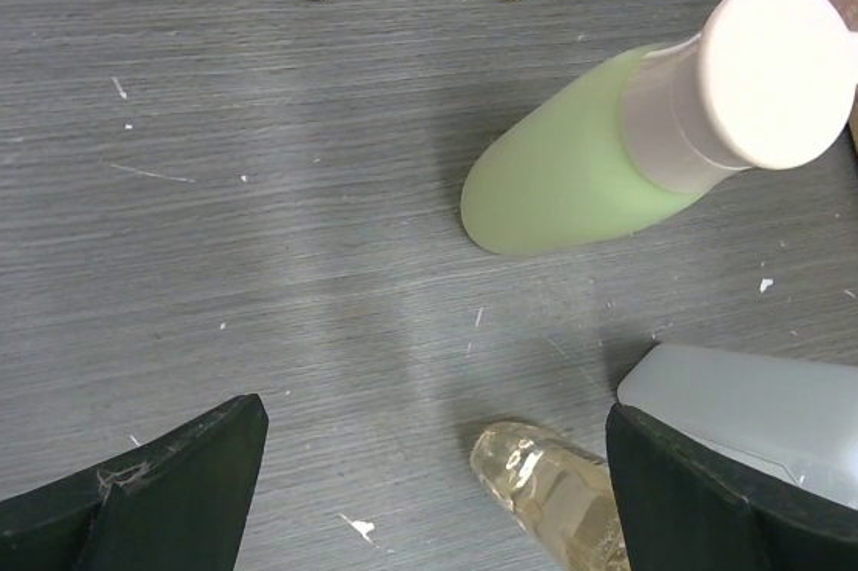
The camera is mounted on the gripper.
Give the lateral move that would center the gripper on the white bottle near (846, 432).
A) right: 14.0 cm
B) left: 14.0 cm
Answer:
A) right: 14.0 cm
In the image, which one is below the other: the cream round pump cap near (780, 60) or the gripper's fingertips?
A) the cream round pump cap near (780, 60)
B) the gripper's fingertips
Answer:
B) the gripper's fingertips
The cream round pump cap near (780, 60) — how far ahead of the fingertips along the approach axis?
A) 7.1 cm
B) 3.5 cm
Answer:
A) 7.1 cm
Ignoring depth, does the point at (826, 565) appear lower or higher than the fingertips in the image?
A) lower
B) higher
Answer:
A) lower
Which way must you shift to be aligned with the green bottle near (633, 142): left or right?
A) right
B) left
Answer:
A) right
